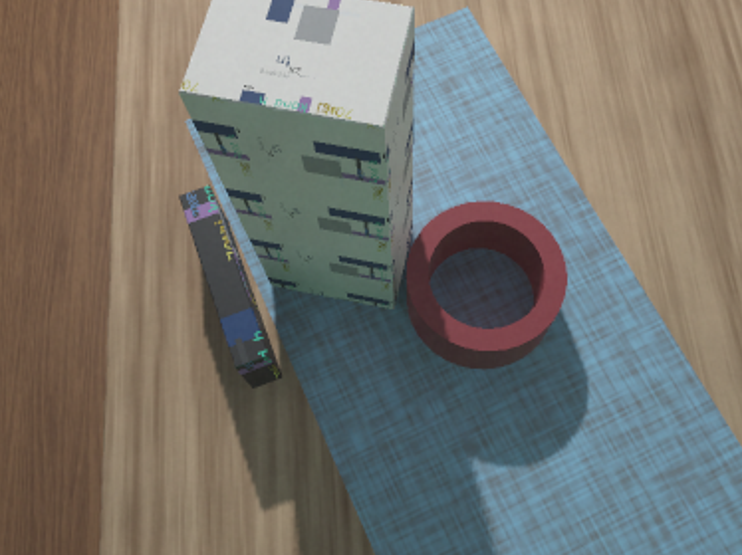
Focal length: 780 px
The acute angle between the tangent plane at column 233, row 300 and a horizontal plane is 0°.
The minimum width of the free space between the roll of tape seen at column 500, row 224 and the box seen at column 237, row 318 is 9.7 centimeters.
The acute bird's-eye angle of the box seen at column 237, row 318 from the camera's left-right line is 69°.
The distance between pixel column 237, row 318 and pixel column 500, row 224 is 18.5 centimeters.
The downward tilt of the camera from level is 69°.
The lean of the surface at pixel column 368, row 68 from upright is 90°.
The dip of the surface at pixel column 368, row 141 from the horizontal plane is 90°.
